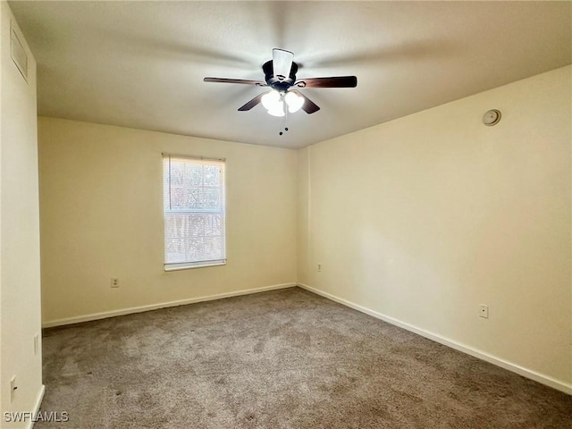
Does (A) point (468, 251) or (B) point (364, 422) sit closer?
(B) point (364, 422)

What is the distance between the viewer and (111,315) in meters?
3.64

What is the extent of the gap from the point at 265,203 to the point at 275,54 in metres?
3.18

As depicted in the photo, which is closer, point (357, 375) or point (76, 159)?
point (357, 375)

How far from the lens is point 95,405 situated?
1981 mm

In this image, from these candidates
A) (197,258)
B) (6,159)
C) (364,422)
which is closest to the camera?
(6,159)

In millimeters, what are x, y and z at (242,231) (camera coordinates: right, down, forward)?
(-691, 278, 4570)

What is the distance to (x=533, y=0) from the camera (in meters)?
1.46

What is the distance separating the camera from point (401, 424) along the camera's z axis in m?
1.79

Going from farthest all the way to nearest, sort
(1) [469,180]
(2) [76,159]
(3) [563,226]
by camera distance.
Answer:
1. (2) [76,159]
2. (1) [469,180]
3. (3) [563,226]

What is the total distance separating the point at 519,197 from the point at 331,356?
6.95ft

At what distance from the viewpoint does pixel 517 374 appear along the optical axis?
7.70ft

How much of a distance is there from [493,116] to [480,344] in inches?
80.5

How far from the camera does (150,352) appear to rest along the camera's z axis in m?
2.71

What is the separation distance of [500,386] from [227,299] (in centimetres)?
329

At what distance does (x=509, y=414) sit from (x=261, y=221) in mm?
3618

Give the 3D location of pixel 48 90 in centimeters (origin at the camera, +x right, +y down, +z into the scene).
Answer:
(-212, -111, 256)

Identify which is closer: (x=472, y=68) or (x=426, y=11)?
(x=426, y=11)

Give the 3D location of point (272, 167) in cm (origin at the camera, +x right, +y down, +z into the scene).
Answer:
(-23, -79, 482)

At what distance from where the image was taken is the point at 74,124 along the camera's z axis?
11.3 feet

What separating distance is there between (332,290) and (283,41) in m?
3.44

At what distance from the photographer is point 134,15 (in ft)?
5.19

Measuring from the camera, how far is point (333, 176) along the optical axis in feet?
14.1
